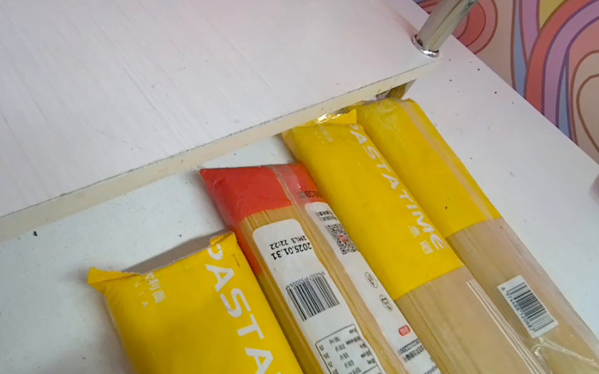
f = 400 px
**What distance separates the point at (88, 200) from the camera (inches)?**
6.5

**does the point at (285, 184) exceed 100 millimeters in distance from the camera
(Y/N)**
Y

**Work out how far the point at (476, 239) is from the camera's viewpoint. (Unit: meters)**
0.334

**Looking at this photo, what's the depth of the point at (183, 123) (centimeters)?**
20.6

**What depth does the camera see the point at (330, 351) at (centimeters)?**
20.8

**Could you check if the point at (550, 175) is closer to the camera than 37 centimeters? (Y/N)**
N

